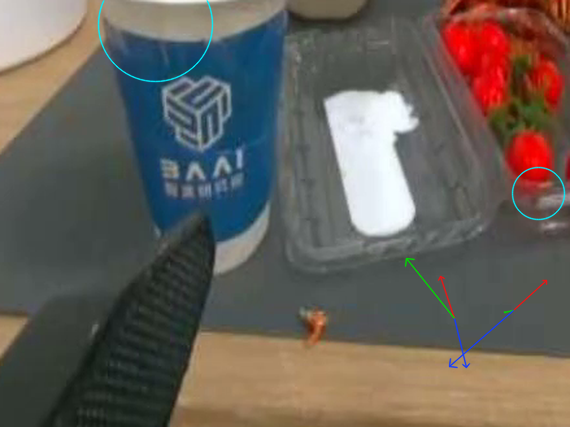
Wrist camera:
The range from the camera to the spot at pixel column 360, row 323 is 0.286 m.
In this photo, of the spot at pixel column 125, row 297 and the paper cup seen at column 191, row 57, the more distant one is the paper cup seen at column 191, row 57.
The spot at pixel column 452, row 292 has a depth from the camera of 0.295 m.
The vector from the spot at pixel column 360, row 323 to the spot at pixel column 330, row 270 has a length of 0.029 m.
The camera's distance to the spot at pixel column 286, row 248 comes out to 0.321 m.
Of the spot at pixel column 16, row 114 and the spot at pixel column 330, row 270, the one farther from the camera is the spot at pixel column 16, row 114.
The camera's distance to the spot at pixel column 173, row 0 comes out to 0.237 m.
